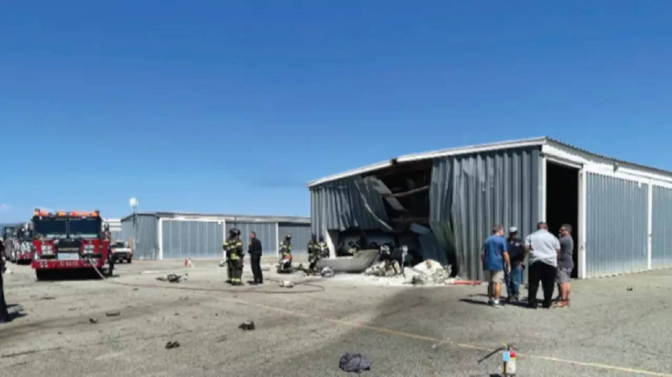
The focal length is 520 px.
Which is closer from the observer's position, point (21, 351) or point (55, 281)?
point (21, 351)

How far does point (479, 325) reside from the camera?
902cm

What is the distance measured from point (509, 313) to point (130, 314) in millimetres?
7700

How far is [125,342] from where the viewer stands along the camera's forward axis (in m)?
8.10

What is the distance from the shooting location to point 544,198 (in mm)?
15102

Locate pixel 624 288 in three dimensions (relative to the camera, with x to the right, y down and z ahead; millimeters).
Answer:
(7825, 2720, 14109)

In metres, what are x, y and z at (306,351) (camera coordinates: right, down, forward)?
(-0.41, 2.32, 7.40)

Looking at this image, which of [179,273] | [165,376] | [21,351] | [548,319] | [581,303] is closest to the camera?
[165,376]

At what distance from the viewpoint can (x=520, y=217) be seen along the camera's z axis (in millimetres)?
15523

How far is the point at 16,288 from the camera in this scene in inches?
659

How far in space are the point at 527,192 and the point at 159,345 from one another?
11446 mm

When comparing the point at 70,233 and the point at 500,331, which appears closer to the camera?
the point at 500,331

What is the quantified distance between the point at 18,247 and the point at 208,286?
21.0 meters

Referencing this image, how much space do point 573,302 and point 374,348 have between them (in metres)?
6.15

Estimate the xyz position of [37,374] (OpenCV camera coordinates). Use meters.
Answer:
(-3.66, 2.28, 6.38)

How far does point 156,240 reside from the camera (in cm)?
3884

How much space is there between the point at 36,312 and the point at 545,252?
10.9 m

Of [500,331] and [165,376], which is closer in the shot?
[165,376]

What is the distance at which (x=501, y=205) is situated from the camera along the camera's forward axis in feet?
52.6

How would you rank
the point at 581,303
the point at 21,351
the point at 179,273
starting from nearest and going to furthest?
the point at 21,351
the point at 581,303
the point at 179,273

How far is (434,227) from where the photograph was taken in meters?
18.3

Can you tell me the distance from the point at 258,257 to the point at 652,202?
16.0 m

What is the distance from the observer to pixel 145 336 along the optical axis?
8.55 m
